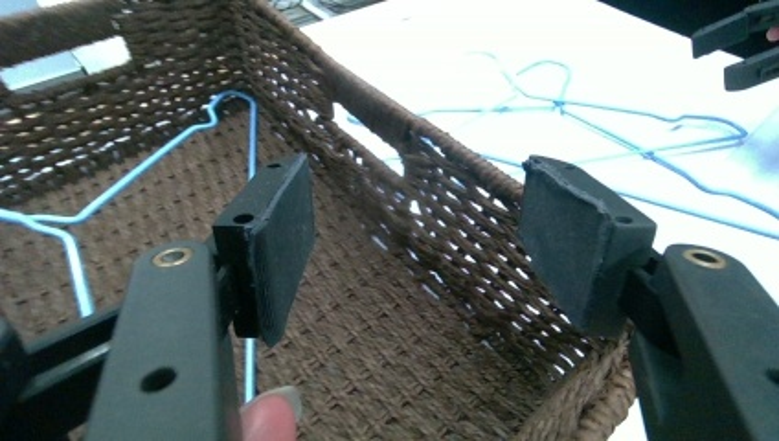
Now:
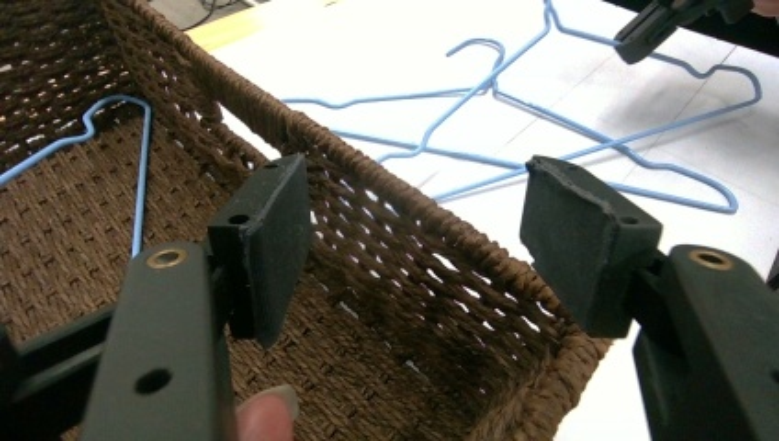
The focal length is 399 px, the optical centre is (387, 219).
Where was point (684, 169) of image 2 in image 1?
[743, 197]
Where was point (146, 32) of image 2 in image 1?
[279, 40]
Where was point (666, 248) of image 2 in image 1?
hidden
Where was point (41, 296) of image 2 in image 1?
hidden
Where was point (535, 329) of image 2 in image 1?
hidden
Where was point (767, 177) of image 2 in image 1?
out of view
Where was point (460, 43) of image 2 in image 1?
[531, 63]
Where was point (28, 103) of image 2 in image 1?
[164, 93]
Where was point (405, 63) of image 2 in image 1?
[478, 79]
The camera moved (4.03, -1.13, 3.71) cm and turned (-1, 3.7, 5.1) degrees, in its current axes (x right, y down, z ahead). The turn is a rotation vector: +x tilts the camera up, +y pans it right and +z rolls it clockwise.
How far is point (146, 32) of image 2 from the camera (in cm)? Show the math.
Same point in image 1: (279, 40)
Lens distortion: small
Corrected for the turn = (279, 40) rotated by (1, -3.7, -5.1) degrees = (233, 39)
Shift in x = 233 - 146 = 87 px
Pixels from centre = 233 - 387 = -154 px
Depth = (focal length · move right - pixels from centre · move ahead) / shift = (399 · 4.03 - (-154) · 3.71) / 87 = (1607.97 - (-571.34)) / 87 = 2179.31 / 87 = 25.0 cm
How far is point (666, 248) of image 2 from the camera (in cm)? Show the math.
Same point in image 1: hidden, so can't triangulate
Depth by eye ≈ 27.6 cm
